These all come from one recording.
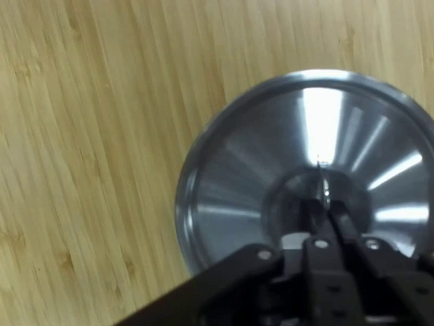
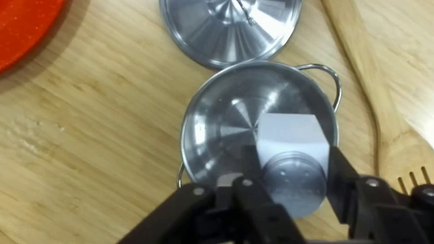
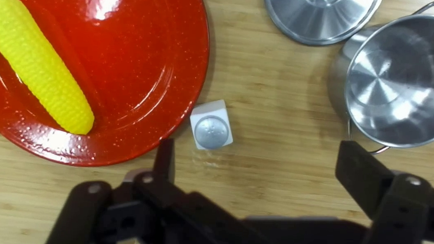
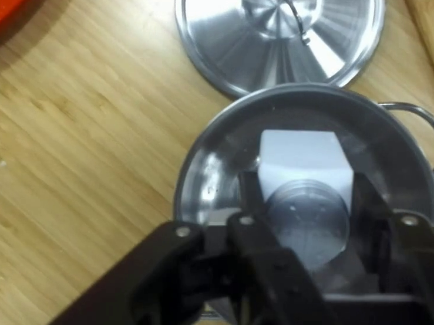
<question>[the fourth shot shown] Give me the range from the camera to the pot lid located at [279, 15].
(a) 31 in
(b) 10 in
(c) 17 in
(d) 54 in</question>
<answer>b</answer>
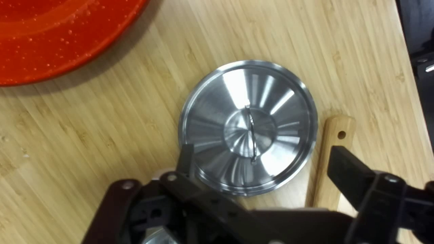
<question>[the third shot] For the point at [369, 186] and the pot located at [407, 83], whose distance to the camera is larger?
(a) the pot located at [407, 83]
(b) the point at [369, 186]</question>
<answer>a</answer>
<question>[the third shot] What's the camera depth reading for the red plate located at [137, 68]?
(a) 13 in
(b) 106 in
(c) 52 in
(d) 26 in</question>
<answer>a</answer>
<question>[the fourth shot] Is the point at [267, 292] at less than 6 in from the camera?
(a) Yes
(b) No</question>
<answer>a</answer>
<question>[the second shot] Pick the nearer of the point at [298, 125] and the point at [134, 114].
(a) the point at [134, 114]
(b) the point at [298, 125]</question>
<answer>b</answer>
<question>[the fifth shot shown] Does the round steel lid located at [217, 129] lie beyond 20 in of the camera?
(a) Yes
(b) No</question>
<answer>b</answer>
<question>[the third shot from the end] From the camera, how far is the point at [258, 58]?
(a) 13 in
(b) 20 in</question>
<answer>a</answer>
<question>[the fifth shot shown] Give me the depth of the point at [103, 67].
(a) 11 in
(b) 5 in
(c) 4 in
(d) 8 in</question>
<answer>d</answer>
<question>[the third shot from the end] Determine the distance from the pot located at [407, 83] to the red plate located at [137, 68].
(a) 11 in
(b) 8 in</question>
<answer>a</answer>
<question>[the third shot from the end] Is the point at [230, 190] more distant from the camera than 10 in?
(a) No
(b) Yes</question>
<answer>b</answer>
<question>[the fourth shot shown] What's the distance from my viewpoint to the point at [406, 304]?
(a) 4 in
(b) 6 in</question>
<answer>a</answer>
